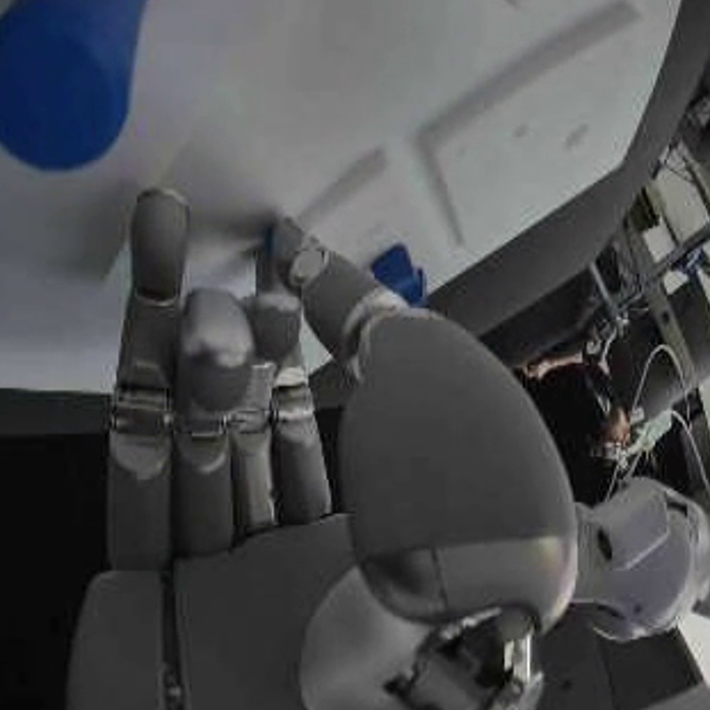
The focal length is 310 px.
Input: Give me the direct distance from the spot at pixel (83, 270) to the spot at pixel (158, 122). Measure in millimetres. No need to be exact.
Output: 68
Input: Distance from camera: which is greater, the spot at pixel (332, 12) or the spot at pixel (83, 263)?
Output: spot at pixel (83, 263)
Input: Say the depth of the spot at pixel (382, 138). Measure in millimetres. No need to be exact.
Output: 109
